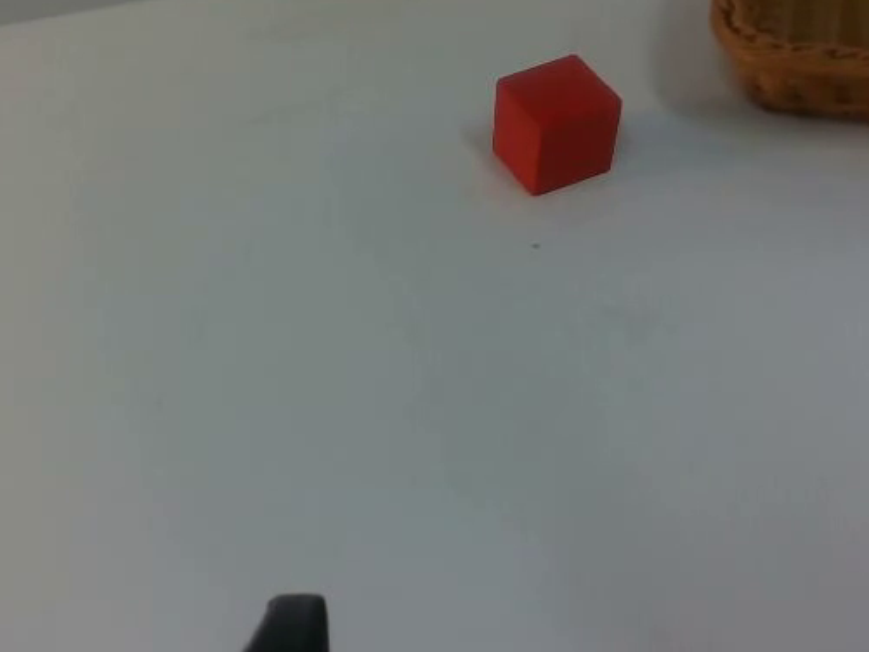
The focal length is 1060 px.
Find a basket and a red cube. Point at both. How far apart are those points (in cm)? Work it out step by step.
Basket: at (807, 4), depth ≈ 66.1 cm
Red cube: at (557, 115), depth ≈ 54.8 cm
Difference across the image ≈ 19.9 cm
Depth difference = 66.1 − 54.8 = 11.3 cm
Distance = √(difference across the image² + depth difference²) = √(19.9² + 11.3²) = 22.9 cm
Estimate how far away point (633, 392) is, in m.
0.490
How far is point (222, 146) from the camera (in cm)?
62.0
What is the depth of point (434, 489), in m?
0.459
